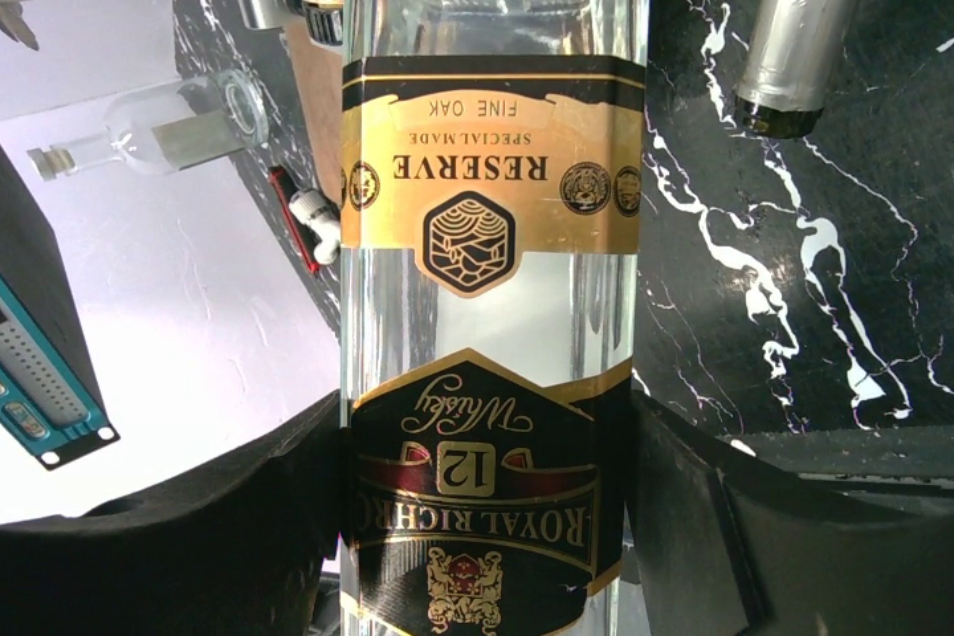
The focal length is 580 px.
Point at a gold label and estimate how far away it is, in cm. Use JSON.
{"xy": [492, 142], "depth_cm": 10.8}
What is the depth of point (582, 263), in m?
0.111
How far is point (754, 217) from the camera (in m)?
0.277
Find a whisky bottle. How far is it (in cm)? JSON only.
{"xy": [492, 85], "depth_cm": 10.7}
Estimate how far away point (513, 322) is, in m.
0.112
